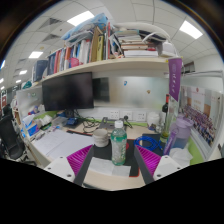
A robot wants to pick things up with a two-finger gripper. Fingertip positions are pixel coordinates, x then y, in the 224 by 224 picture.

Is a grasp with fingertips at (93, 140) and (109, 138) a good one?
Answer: Yes

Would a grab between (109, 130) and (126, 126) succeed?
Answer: Yes

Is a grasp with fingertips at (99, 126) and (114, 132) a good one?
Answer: No

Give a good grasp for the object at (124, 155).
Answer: [[108, 130], [129, 130]]

